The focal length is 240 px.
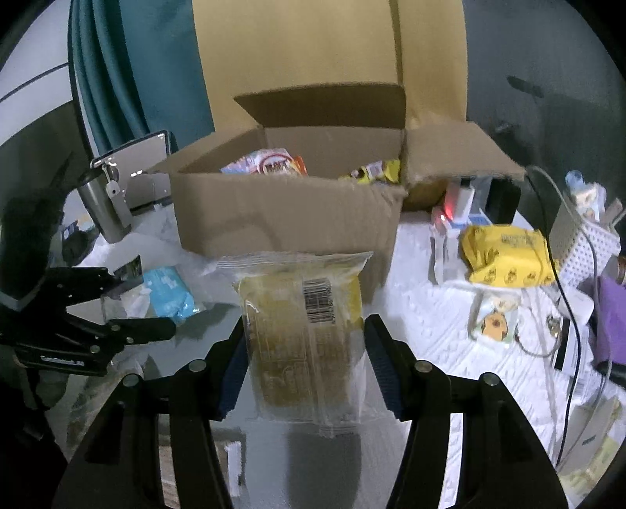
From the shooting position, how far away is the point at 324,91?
10.88 inches

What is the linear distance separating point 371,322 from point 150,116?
623mm

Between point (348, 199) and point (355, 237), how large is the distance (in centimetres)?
3.4

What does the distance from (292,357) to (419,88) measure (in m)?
0.370

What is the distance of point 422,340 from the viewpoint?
0.678ft

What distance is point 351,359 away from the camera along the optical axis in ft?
0.313

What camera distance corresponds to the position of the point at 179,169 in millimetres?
270

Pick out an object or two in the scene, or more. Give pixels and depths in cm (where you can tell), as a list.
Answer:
- white perforated basket (591,251)
- yellow pouch (509,255): 19.0 cm
- open cardboard box (286,219): 22.2 cm
- clear-wrapped yellowish snack packet (301,329)

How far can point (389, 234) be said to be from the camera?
19.9 cm

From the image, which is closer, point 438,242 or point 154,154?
point 438,242

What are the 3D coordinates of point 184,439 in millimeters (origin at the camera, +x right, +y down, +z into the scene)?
(-31, 46, 41)

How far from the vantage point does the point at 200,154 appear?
309 mm

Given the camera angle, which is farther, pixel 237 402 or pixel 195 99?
pixel 195 99

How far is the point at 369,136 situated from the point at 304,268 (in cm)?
33.8

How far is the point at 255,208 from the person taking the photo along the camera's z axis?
0.750 ft

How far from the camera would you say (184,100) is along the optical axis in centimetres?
40.6

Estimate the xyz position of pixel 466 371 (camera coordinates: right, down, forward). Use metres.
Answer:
(0.147, 0.108, 0.171)

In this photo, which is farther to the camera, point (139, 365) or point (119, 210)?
point (119, 210)
